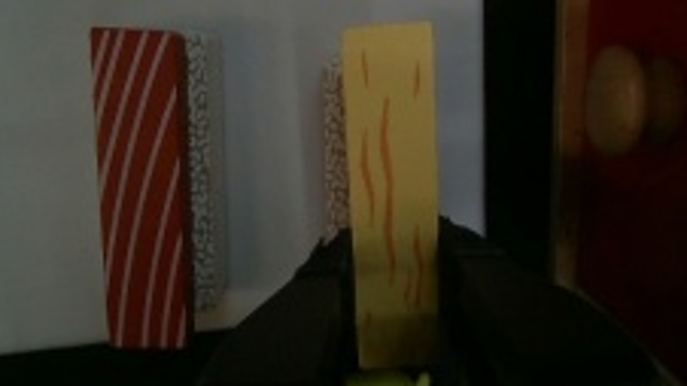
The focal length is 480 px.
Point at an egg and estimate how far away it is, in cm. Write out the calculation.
Position in the image: (387, 138)
Endpoints: (349, 198), (434, 194)
Span in the image = sqrt((434 - 349)**2 + (198 - 194)**2) = 85 px
Physical span ~ 2.4 cm
Depth = focal length * physical span / span in the image = 480 * 2.4 / 85 = 13.6 cm
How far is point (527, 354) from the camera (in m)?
0.078
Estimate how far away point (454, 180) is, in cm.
19.1
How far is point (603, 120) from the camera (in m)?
0.149
